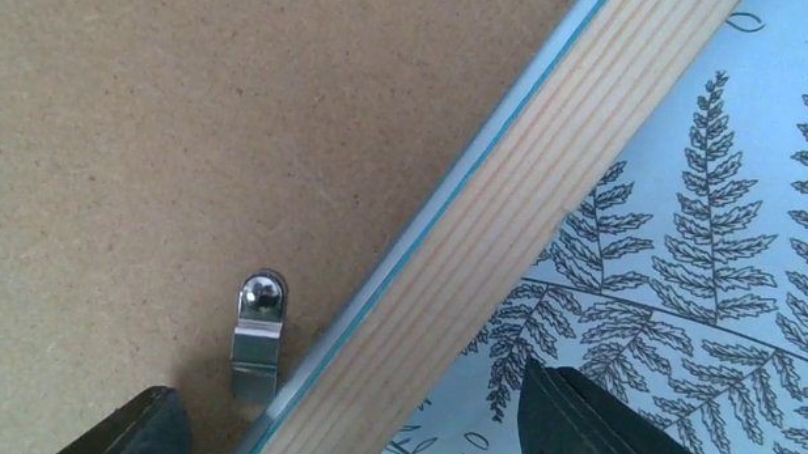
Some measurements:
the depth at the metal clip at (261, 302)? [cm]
10.0 centimetres
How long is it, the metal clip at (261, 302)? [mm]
24 millimetres
